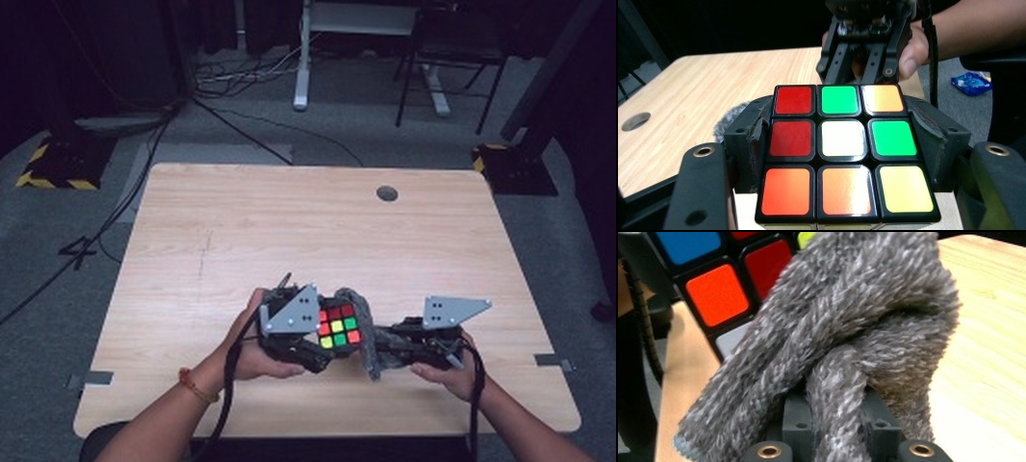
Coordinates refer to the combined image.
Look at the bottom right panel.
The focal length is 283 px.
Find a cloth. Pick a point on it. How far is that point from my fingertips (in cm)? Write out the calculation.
Where the fingertips would meet: at (828, 406), depth ~ 11.2 cm
Cloth: at (843, 353), depth ~ 8.7 cm
Forward = object depth - fingertip depth = 8.7 - 11.2 = -2.5 cm
Right of the fingertips ~ 0.3 cm
Down from the fingertips ~ -1.8 cm
Distance = sqrt(forward**2 + right**2 + down**2) = sqrt((-2.5)**2 + 0.3**2 + (-1.8)**2) = 3.1 cm
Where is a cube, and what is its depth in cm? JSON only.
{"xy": [719, 274], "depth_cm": 13.3}
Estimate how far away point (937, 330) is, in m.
0.088
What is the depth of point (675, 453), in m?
0.224
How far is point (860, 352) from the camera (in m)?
0.088
